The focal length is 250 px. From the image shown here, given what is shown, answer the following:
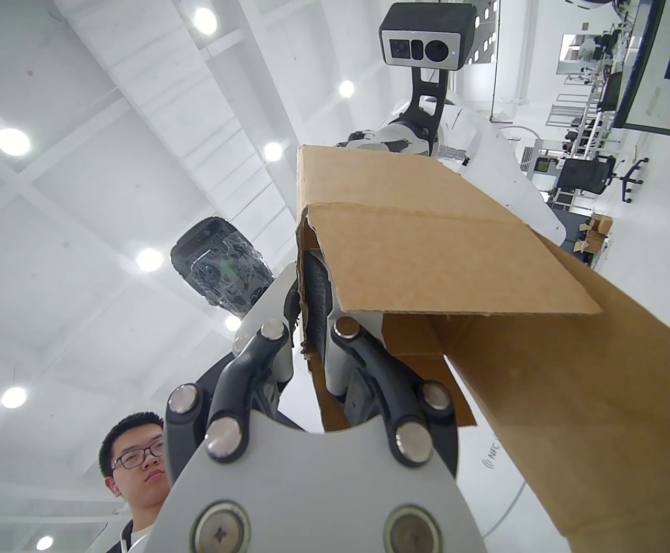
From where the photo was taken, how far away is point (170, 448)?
0.198 feet

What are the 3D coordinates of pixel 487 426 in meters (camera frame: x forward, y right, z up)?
(0.281, 0.190, -0.185)

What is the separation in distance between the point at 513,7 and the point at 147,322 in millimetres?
7494

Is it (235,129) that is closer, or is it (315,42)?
(235,129)

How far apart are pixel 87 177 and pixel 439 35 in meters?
3.301

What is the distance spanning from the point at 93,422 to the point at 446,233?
4508 mm

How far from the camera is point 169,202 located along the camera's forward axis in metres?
2.812

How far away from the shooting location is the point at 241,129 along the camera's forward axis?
3.056 m

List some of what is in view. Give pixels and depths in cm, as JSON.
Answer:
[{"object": "carton", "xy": [419, 250], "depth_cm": 9.0}]

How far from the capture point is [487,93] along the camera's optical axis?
5070 millimetres

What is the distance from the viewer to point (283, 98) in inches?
134.12

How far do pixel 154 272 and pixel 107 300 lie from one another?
21.13 inches

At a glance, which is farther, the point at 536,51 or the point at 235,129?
the point at 536,51

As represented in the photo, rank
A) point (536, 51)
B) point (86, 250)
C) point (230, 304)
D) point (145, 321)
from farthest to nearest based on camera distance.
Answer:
point (536, 51)
point (145, 321)
point (86, 250)
point (230, 304)

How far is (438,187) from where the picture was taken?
0.419 feet

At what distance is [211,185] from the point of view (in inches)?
119.36

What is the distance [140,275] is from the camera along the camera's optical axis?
2758 millimetres

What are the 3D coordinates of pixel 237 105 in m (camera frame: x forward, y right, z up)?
(3.173, -1.132, 2.094)
